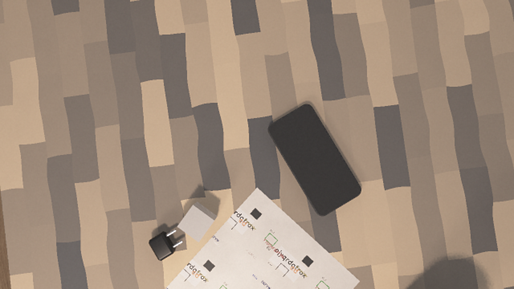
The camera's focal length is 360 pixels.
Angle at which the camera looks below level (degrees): 88 degrees
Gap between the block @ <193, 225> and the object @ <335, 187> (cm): 13.1 centimeters
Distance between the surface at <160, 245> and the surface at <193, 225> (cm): 6.2 centimeters
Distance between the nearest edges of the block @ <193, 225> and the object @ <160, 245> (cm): 1.2 centimeters
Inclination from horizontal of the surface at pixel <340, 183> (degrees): 0 degrees
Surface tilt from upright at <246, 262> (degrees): 90 degrees
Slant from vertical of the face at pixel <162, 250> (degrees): 90 degrees
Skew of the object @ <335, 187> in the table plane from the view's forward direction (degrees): 26 degrees
